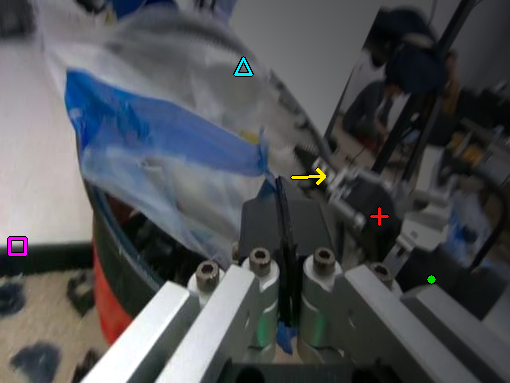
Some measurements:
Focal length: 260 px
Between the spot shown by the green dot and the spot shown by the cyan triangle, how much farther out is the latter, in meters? 0.052m.
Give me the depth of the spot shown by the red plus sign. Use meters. 0.224m.
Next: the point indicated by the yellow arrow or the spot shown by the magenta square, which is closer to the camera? The point indicated by the yellow arrow.
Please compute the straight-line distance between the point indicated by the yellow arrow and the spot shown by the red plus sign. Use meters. 0.063m.
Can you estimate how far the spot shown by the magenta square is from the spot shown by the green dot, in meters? 0.591m.
